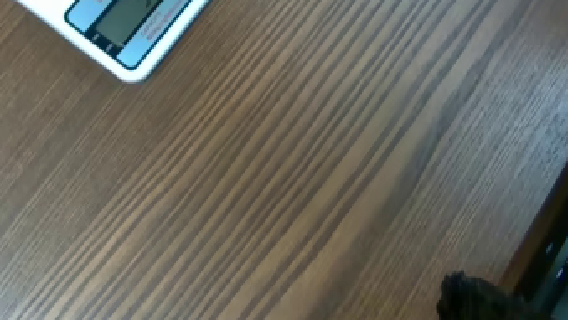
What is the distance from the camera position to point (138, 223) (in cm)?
32.2

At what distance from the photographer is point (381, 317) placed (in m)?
0.343

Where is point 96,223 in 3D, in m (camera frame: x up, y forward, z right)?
(-0.038, 0.317, -0.112)

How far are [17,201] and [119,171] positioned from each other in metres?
0.064

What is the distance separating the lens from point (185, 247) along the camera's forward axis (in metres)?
0.326

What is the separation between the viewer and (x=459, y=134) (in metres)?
0.365

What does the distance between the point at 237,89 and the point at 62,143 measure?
113 millimetres

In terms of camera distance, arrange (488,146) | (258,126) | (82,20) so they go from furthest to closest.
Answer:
(488,146) → (258,126) → (82,20)

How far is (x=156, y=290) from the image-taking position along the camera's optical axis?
0.320 m

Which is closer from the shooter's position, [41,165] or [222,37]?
[41,165]

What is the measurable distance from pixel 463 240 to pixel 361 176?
0.072 metres

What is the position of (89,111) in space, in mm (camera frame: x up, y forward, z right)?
(30, 323, -121)

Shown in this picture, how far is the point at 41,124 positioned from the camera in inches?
12.48

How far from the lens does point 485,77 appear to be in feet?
1.223

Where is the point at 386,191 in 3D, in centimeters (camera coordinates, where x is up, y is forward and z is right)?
(-1.9, 35.2, 6.1)

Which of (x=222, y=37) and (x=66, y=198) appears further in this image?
(x=222, y=37)

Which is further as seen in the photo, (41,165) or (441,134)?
(441,134)

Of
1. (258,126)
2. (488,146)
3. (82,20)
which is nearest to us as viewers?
(82,20)

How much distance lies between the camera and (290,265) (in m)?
0.336

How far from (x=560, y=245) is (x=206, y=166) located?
21.6 cm

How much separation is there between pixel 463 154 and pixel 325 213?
0.096m

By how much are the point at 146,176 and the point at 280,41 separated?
0.122 metres

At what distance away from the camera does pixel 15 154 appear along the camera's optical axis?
31.3cm
